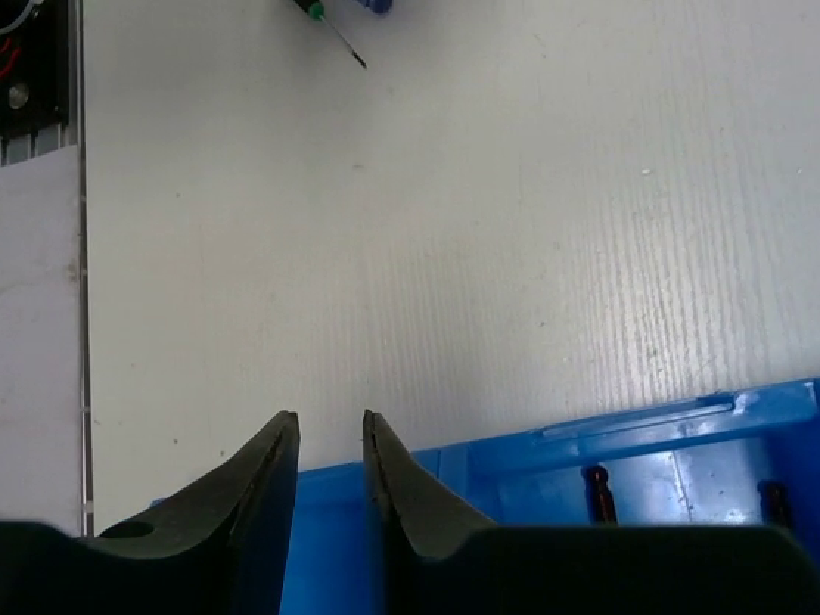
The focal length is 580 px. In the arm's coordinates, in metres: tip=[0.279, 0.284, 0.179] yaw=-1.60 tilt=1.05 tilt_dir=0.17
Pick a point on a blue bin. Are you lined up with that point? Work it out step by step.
Blue bin: pixel (689, 460)
Going straight down, the gripper lands at: (444, 433)
Error right in the image ≈ 0.113 m
Error up in the image ≈ -0.012 m
Image right, in the arm's axes = (cos(yaw), sin(yaw)) = (cos(-1.60), sin(-1.60)) = (-0.029, -1.000)
Image up, in the arm's axes = (-sin(yaw), cos(yaw)) = (1.000, -0.029)
Move = error right * image right + error up * image up = 0.113 * (-0.029, -1.000) + (-0.012) * (1.000, -0.029) = (-0.015, -0.113) m
Goal = tip + move = (0.279, 0.284) + (-0.015, -0.113) = (0.264, 0.171) m
Distance to move = sqrt((-0.015)^2 + (-0.113)^2) = 0.114 m
Lined up (within 0.02 m)? 0.114 >= 0.02, so no
